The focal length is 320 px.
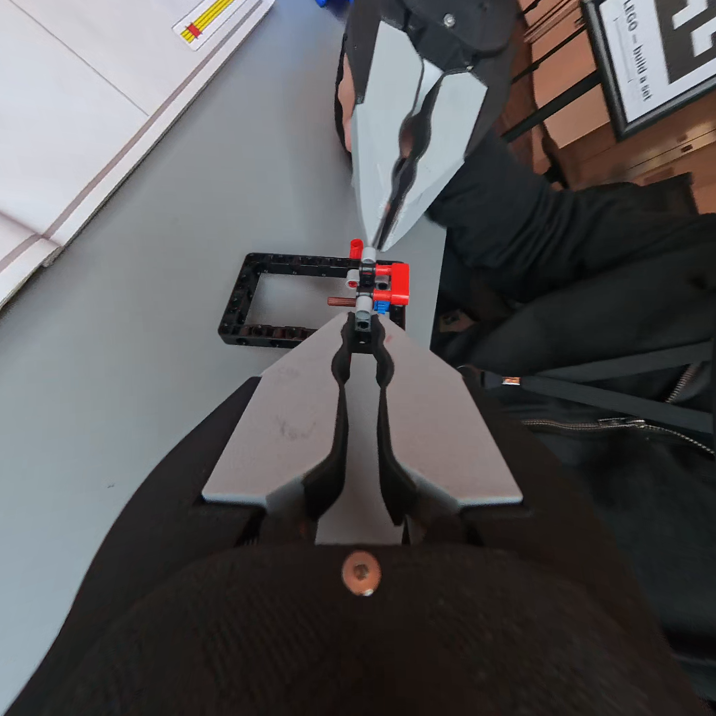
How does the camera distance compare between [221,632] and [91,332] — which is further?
[91,332]

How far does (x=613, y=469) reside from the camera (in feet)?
0.816

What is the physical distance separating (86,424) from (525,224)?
0.420m

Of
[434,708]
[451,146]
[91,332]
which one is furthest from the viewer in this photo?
[451,146]

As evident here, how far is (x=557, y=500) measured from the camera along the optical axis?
0.210ft

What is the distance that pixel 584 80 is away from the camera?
60.4cm

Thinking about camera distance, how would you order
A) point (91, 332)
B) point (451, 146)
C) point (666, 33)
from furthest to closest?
point (666, 33), point (451, 146), point (91, 332)

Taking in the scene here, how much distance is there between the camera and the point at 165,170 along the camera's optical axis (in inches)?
6.59

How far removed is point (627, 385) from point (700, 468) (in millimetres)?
75

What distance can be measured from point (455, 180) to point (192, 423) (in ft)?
1.013

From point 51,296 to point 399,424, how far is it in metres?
0.144

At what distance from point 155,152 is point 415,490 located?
0.203m

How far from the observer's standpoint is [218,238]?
18.1 centimetres

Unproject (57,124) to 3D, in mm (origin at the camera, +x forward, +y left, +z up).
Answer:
(135, 126, 98)

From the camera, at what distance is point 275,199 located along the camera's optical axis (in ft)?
0.699

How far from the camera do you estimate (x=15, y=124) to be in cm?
12.6

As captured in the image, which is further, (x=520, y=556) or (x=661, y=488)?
(x=661, y=488)

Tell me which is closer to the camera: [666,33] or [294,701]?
[294,701]

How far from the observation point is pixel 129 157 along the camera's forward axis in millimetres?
152

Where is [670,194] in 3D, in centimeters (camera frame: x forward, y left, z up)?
(98.2, -98.6, 51.8)

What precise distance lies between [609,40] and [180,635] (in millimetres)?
891

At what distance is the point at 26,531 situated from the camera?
0.114m

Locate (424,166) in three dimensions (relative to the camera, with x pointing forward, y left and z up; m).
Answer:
(0.157, -0.033, 0.096)
